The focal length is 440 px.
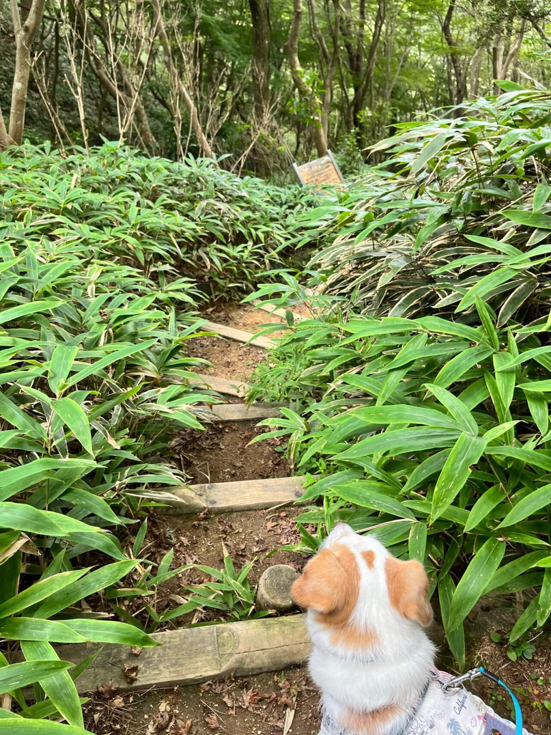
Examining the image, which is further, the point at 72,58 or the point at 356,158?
the point at 356,158

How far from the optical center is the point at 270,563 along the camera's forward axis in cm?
212

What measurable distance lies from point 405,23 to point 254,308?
10889 millimetres

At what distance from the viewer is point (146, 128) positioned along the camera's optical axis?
800cm

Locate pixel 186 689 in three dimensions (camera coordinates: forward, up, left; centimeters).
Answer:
(155, -114, 32)

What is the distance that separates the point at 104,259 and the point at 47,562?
8.18ft

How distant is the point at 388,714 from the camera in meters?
1.10

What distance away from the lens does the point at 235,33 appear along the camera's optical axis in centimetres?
936

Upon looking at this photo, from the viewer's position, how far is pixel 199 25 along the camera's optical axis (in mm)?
8453

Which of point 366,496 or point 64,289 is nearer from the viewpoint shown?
point 366,496

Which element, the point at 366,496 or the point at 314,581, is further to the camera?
the point at 366,496

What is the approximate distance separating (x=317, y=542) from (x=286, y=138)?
38.5 feet

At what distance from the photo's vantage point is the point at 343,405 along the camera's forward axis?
2102mm

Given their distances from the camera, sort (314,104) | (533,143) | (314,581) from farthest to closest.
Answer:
(314,104), (533,143), (314,581)

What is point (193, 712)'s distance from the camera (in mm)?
1508

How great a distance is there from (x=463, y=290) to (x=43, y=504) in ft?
6.40

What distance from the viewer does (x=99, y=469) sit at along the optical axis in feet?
6.30

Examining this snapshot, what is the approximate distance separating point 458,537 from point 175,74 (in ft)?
24.3

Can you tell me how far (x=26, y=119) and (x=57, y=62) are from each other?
1290mm

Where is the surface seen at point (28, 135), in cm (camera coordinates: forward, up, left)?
(807, 427, 456)

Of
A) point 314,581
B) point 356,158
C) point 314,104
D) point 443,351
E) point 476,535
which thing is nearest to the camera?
point 314,581

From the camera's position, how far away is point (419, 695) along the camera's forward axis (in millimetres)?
1127

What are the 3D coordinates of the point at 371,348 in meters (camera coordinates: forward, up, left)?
(2.04, 0.09, -0.45)
